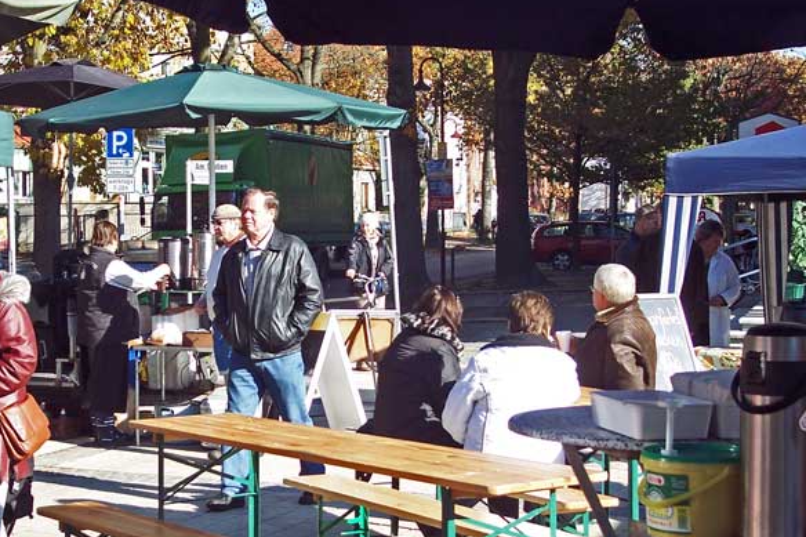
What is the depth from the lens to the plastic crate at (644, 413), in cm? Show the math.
Edge pixels: (592, 416), (712, 416)
Real size parallel to the image plane ≈ 27.9 cm
Apparent size = 712 − 592 = 120 px
Focal length ≈ 1370 px
Depth = focal length × real size ÷ apparent size = 1370 × 27.9 ÷ 120 = 318.5 cm
